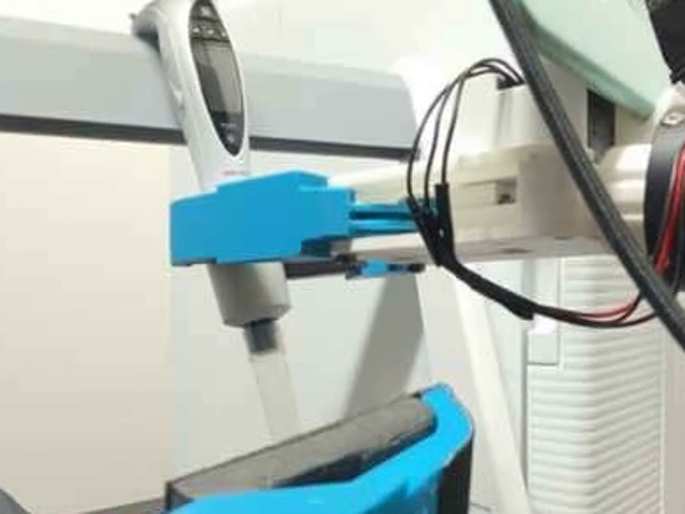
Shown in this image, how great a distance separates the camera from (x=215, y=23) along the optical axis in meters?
0.382

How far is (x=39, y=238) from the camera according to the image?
0.926 m

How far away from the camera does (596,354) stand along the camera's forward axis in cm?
46.0

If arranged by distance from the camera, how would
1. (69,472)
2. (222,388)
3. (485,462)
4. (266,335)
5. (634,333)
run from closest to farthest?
(266,335)
(485,462)
(634,333)
(222,388)
(69,472)

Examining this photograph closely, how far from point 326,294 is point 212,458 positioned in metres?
0.196

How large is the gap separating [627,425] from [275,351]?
26.1cm

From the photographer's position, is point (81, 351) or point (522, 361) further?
point (81, 351)

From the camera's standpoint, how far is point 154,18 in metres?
0.379

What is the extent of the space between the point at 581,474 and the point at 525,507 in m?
0.055

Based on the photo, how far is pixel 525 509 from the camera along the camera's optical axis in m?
0.416

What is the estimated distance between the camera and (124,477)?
0.941 metres

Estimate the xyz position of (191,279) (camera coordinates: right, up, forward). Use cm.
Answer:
(-13.3, -2.0, 67.8)

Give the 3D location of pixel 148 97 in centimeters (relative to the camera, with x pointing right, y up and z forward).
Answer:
(-9.3, 7.6, 38.0)

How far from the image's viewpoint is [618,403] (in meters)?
0.482

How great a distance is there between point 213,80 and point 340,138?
3.44 inches

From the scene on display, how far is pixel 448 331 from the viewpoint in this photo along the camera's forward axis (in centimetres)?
45.0

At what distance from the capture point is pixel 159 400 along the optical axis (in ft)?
3.225

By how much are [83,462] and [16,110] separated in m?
0.671

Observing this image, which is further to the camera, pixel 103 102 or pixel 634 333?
pixel 634 333

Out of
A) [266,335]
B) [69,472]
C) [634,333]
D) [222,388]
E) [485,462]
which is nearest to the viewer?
[266,335]

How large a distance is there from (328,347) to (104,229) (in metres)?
0.505

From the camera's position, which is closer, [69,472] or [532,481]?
[532,481]

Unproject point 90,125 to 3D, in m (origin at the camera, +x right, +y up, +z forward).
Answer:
(-0.117, 0.061, 0.367)
